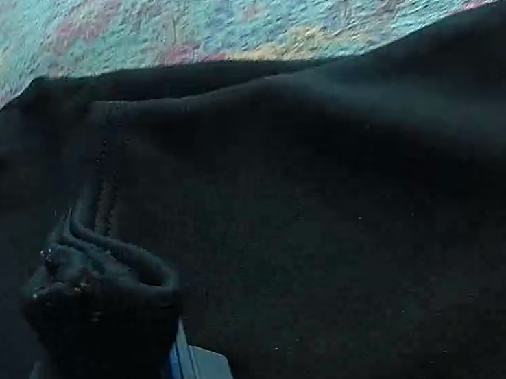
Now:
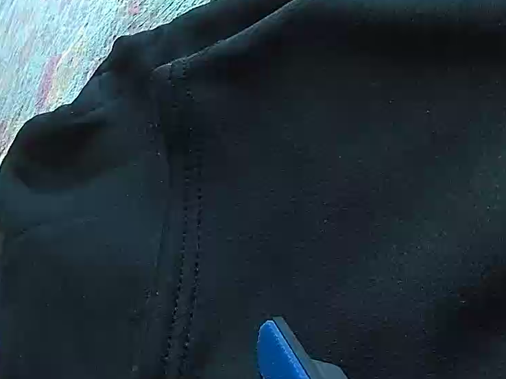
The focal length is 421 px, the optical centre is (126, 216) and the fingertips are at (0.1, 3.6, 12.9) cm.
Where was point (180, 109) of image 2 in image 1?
[97, 172]
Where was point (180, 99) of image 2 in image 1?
[97, 154]
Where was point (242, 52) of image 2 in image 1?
[180, 117]
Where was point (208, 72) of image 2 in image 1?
[138, 130]
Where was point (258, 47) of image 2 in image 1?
[198, 118]
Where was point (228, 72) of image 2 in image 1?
[160, 136]
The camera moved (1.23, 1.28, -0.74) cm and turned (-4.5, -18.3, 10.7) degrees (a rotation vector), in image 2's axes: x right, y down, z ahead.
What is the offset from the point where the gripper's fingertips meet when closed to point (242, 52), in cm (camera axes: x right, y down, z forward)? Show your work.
Match in image 1: (180, 117)
Lens distortion: too large to triangulate
Estimated depth ≈ 15.1 cm
Right of the camera ≈ 4.5 cm
Down from the camera ≈ -6.4 cm
Offset = (right, down, depth) - fingertips = (4.5, -6.4, 15.1) - (0.1, 3.6, 12.9) = (4.4, -10.0, 2.2) cm
If I closed now, would that point be between the fingertips? no
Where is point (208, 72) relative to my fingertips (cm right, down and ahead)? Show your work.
Match in image 1: (138, 130)
Lens distortion: too large to triangulate
Estimated depth ≈ 16.3 cm
Right of the camera ≈ 3.3 cm
Down from the camera ≈ -5.9 cm
Offset = (right, down, depth) - fingertips = (3.3, -5.9, 16.3) - (0.1, 3.6, 12.9) = (3.2, -9.5, 3.4) cm
If I closed now, would that point be between the fingertips? no
